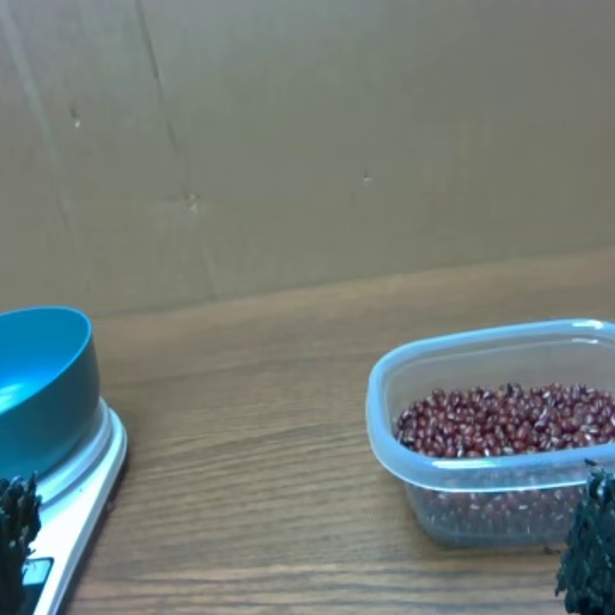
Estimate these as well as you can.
Question: I'm aiming for the white scale seen at (76, 487): left or right from here?
Answer: left

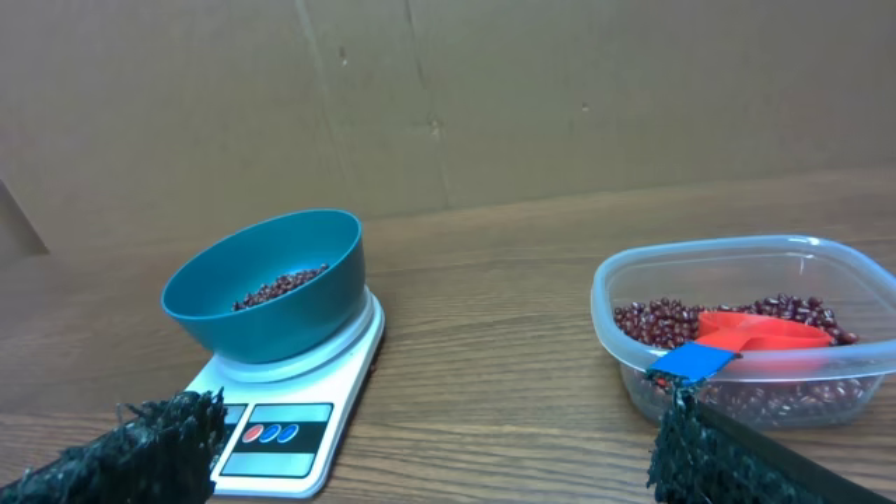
Question: I'm aiming for the bowl seen at (266, 333): left or right from here?
Answer: left

